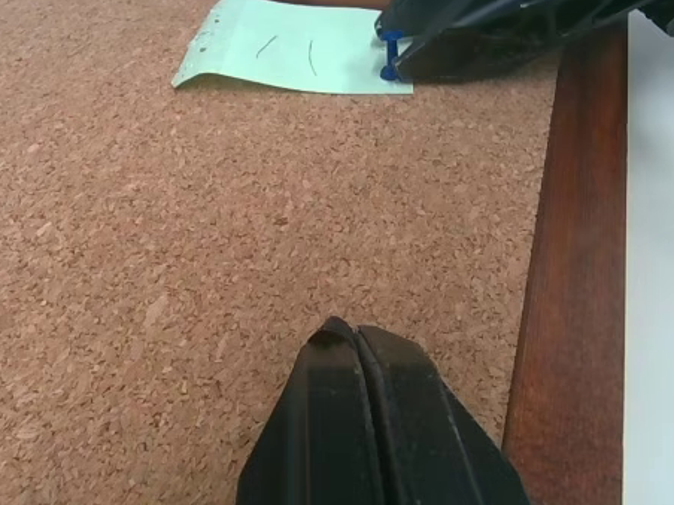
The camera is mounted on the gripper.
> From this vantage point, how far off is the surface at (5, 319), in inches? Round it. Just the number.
5
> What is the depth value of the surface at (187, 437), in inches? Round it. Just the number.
4
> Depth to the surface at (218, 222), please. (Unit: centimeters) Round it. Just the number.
13
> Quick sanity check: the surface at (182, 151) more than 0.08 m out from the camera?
yes
